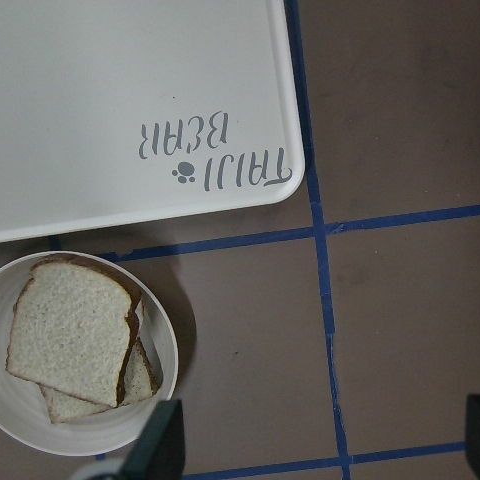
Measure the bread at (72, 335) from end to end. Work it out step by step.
Real span ≈ 12.6 cm
Endpoints: (60, 391), (89, 258)
Apparent span = √((89 − 60)² + (391 − 258)²) = 136 px
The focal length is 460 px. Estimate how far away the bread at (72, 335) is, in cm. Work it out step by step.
Depth = focal length × real span / apparent span = 460 × 12.6 / 136 = 42.6 cm
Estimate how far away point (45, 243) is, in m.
0.43
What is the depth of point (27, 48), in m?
0.40
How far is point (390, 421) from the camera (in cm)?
46.2
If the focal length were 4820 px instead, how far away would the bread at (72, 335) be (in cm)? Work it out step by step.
Depth = focal length × real span / apparent span = 4820 × 12.6 / 136 = 446.6 cm
